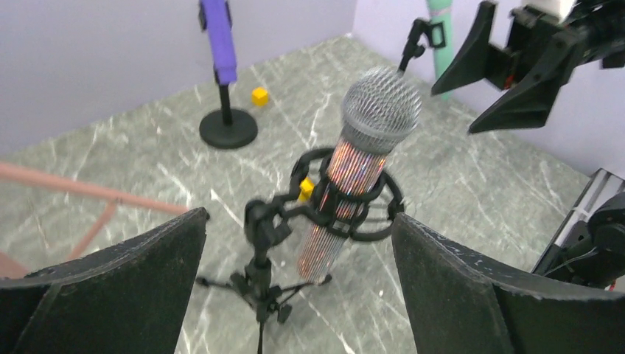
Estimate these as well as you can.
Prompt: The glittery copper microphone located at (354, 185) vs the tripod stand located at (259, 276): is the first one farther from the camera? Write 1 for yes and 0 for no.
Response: 0

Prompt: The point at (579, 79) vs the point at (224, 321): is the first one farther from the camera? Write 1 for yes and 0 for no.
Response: 1

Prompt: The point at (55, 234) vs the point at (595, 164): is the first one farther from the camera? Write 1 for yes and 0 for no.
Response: 0

